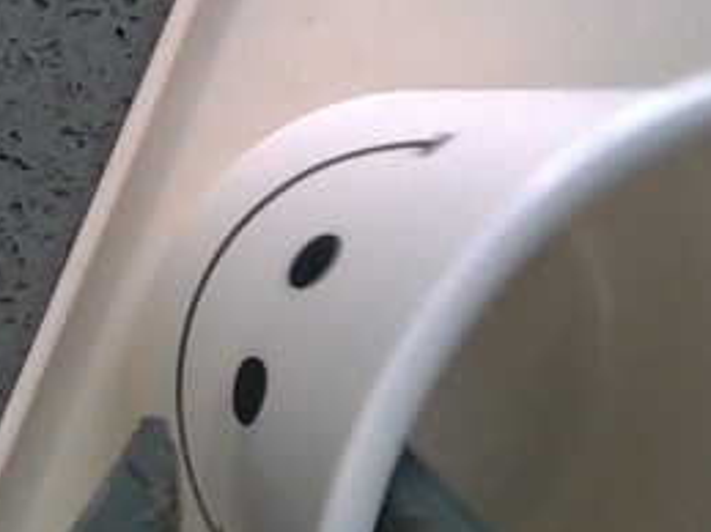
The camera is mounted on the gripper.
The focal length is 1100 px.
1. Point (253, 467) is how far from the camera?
approx. 10.6 cm
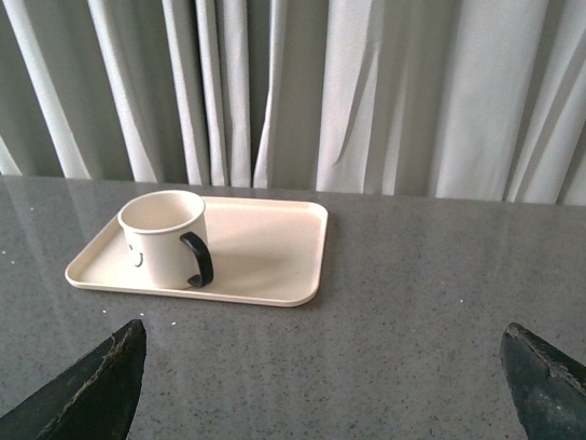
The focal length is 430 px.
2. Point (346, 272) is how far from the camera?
approx. 52.4 cm
